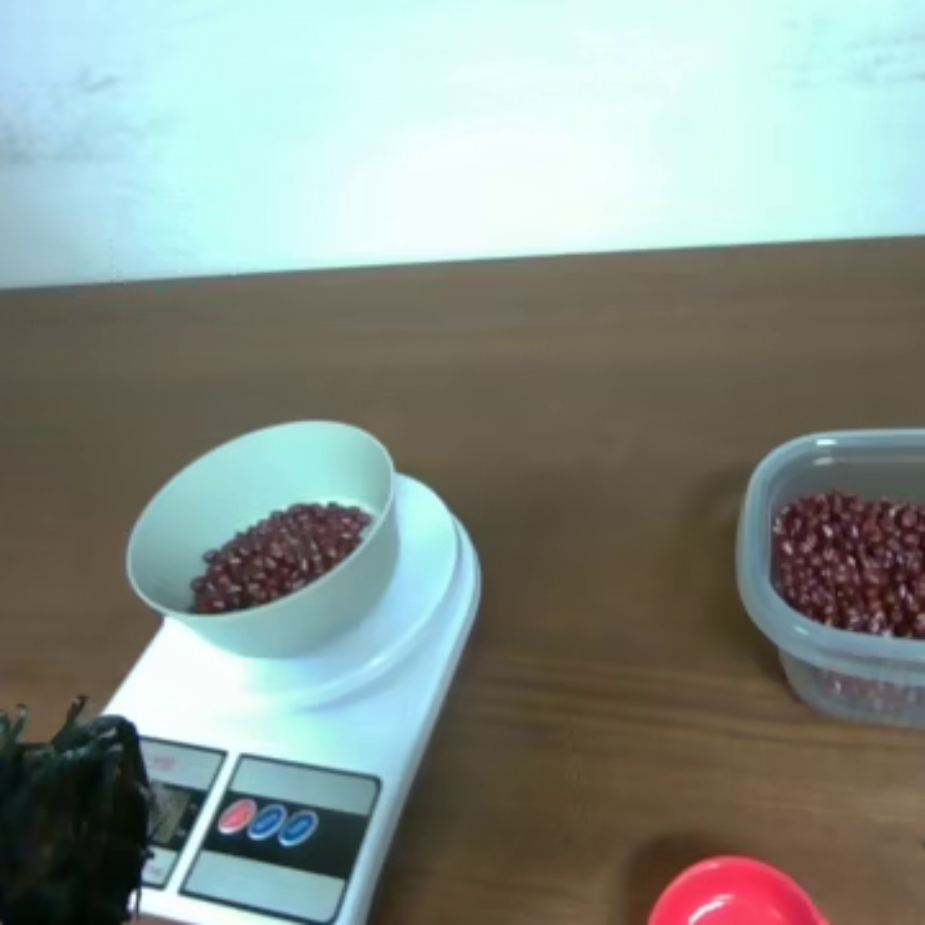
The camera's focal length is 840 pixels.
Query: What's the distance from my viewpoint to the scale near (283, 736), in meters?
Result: 0.354 m
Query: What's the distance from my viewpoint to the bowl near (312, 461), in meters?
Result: 0.418 m
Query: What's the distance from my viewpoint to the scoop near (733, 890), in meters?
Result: 0.274 m
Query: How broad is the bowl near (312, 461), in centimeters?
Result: 12.1 cm
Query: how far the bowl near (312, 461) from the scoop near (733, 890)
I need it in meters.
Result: 0.271 m
